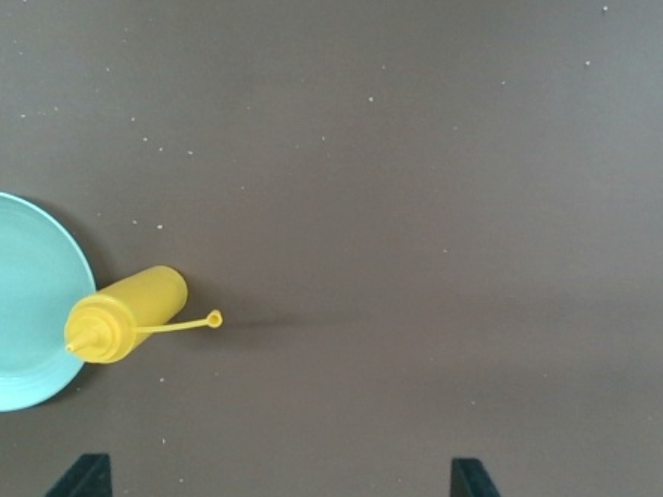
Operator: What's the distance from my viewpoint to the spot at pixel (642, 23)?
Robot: approx. 48.8 cm
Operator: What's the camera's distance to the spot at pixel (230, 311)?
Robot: approx. 52.0 cm
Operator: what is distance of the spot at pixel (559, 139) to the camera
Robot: approx. 50.0 cm
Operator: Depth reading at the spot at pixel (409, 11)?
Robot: approx. 48.7 cm
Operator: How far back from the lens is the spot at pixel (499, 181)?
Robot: approx. 50.5 cm
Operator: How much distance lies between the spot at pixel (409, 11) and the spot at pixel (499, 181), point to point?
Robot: approx. 16.3 cm
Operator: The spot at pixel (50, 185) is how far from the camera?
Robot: approx. 50.8 cm
